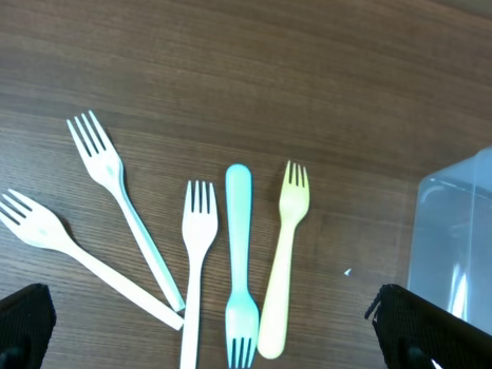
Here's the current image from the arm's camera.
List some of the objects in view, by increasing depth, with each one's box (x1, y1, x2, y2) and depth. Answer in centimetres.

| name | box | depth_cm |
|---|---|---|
| light blue plastic fork | [225, 164, 260, 369] | 25.5 |
| white plastic fork | [179, 181, 219, 369] | 26.5 |
| white plastic fork | [67, 111, 185, 311] | 27.6 |
| light yellow plastic fork | [258, 161, 310, 360] | 28.5 |

